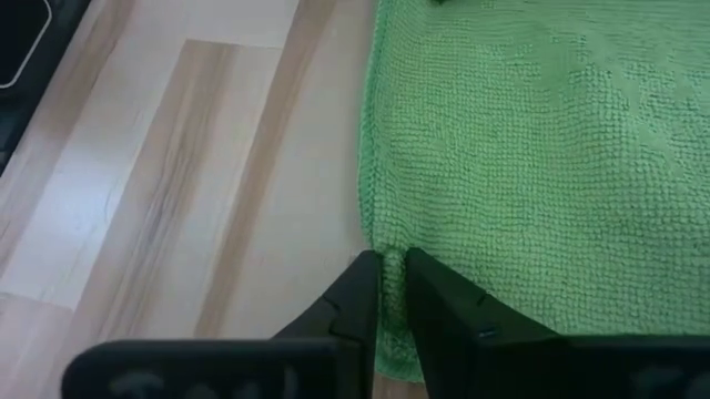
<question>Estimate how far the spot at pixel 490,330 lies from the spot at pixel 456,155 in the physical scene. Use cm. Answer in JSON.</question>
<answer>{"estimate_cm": 6}</answer>
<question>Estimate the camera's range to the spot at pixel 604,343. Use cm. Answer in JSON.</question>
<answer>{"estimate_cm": 4}</answer>
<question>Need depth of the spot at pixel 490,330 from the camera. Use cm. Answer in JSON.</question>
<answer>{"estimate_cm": 6}</answer>
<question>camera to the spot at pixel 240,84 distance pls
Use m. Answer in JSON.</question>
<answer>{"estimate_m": 0.13}</answer>
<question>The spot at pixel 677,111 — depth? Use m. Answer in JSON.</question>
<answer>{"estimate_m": 0.11}</answer>
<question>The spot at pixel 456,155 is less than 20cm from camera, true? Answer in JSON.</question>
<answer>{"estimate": true}</answer>
